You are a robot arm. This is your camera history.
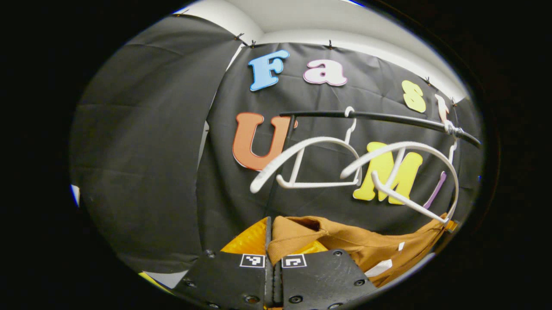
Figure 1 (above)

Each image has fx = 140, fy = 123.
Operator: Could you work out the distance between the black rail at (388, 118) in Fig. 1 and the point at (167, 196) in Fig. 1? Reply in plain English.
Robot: The point at (167, 196) in Fig. 1 lies at a distance from the black rail at (388, 118) in Fig. 1 of about 0.868 m.
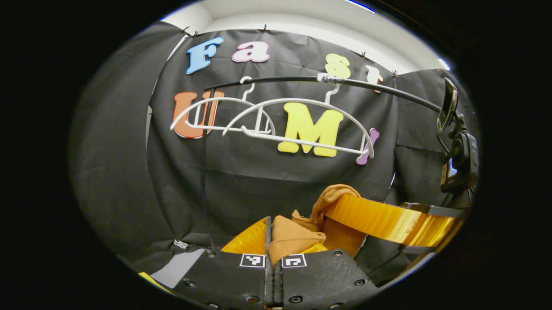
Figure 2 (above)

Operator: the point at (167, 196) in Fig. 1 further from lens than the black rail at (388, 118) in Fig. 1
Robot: Yes
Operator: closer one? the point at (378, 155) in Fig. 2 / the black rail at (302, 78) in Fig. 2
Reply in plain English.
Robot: Checking the point at (378, 155) in Fig. 2 against the black rail at (302, 78) in Fig. 2, the one with less depth is the black rail at (302, 78) in Fig. 2.
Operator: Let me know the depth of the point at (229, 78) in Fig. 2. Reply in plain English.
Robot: Judging by eye, the point at (229, 78) in Fig. 2 is 0.609 m from the camera.
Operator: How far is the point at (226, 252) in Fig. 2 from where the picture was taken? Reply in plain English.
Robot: The point at (226, 252) in Fig. 2 sits 0.064 m from the camera.
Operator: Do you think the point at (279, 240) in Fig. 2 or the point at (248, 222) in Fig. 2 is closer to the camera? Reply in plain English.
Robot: Depth-wise, of the point at (279, 240) in Fig. 2 and the point at (248, 222) in Fig. 2, the nearer is the point at (279, 240) in Fig. 2.
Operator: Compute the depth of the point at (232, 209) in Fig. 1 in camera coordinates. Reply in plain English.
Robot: In camera coordinates, the point at (232, 209) in Fig. 1 has a depth of 0.666 m.
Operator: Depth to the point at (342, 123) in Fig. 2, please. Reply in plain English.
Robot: The camera sees the point at (342, 123) in Fig. 2 at a depth of 0.703 m.
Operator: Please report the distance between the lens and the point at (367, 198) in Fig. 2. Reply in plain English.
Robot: From the lens, the point at (367, 198) in Fig. 2 is about 0.745 m away.
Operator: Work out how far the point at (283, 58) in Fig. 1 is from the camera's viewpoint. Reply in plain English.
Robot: The z-distance from the camera to the point at (283, 58) in Fig. 1 is 0.613 m.
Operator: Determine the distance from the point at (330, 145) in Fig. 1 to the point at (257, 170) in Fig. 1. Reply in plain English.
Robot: The distance of the point at (330, 145) in Fig. 1 from the point at (257, 170) in Fig. 1 is about 0.354 m.
